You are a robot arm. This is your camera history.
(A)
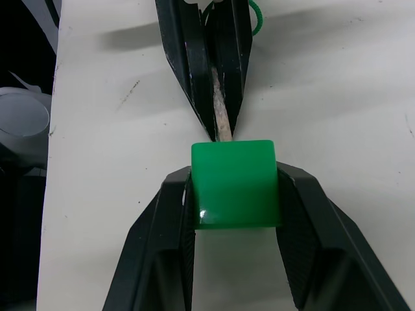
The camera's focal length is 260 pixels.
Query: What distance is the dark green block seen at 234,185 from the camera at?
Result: 81 mm
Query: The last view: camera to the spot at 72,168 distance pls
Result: 117 mm
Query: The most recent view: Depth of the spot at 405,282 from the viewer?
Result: 89 mm
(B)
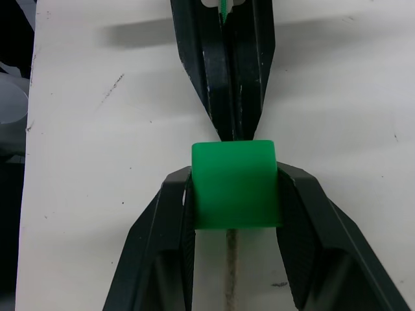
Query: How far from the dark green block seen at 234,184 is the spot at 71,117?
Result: 87 mm
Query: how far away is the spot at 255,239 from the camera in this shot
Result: 97 mm
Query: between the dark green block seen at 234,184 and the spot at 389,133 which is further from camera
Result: the spot at 389,133
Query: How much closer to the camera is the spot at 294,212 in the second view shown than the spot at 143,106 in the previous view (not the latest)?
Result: 55 mm
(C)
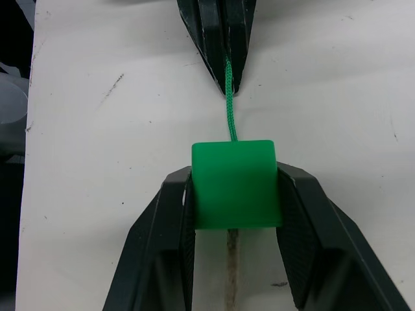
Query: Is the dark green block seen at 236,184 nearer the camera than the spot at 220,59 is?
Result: yes
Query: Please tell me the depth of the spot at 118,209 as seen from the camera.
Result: 106 mm
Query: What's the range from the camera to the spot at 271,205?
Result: 78 mm
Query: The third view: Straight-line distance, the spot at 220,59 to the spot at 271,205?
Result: 65 mm
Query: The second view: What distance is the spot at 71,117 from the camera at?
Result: 119 mm
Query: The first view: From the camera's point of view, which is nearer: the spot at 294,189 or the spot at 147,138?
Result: the spot at 294,189
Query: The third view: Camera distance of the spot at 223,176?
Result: 81 mm
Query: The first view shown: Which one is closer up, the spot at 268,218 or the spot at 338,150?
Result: the spot at 268,218
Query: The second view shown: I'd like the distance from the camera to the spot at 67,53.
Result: 131 mm
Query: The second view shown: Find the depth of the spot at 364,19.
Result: 130 mm
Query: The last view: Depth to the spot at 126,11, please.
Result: 138 mm
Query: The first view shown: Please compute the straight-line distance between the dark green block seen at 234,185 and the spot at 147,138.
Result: 56 mm
